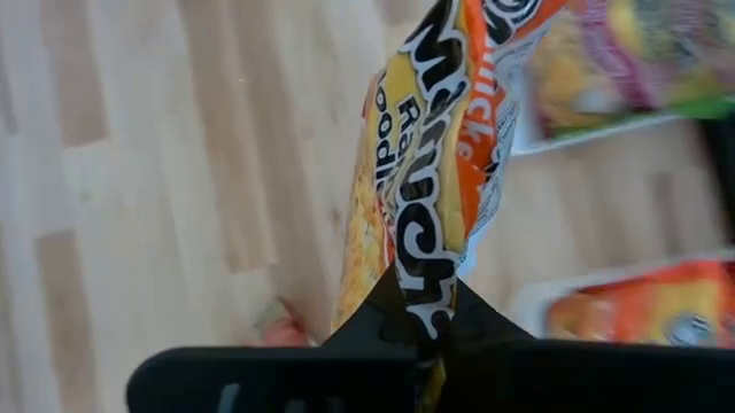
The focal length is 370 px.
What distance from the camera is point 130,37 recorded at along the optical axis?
0.34 meters

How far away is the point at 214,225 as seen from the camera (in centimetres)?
32.9

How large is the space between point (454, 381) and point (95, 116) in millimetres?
406

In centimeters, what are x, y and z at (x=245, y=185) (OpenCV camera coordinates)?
(-11.1, -2.1, 32.9)

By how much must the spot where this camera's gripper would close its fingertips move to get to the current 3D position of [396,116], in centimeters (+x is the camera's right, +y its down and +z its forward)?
(-0.3, -4.5, -0.4)

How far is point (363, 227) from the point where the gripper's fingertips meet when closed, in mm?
26

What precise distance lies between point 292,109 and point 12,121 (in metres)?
0.27

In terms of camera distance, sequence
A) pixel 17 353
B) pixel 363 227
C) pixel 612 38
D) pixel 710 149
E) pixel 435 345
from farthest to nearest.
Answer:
pixel 17 353, pixel 710 149, pixel 612 38, pixel 363 227, pixel 435 345

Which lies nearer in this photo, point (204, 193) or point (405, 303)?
point (405, 303)

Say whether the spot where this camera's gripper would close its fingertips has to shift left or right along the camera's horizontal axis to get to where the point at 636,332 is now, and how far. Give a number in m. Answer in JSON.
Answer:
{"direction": "right", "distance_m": 0.150}

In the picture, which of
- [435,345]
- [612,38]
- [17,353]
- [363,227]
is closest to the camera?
[435,345]

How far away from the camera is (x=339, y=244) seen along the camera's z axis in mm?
319

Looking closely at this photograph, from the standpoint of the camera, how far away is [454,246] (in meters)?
0.07

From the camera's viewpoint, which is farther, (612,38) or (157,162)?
(157,162)

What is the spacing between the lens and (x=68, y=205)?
33.9cm

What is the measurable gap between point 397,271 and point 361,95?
0.27 metres

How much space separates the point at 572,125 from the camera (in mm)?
258

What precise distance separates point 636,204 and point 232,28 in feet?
1.25

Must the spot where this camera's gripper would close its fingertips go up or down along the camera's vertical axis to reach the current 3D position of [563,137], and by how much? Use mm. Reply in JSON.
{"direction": "up", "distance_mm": 69}

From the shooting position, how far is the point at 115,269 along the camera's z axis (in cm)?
33.2

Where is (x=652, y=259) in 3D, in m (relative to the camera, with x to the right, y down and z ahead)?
(0.226, 0.041, 0.295)

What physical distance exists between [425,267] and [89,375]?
39.0 cm

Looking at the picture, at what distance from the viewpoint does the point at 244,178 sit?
0.33 metres

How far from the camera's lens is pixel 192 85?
33.8cm

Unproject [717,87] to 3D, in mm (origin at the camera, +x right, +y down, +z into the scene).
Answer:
(199, -70, 212)

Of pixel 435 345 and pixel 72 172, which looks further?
pixel 72 172

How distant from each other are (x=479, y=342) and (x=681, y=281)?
0.24m
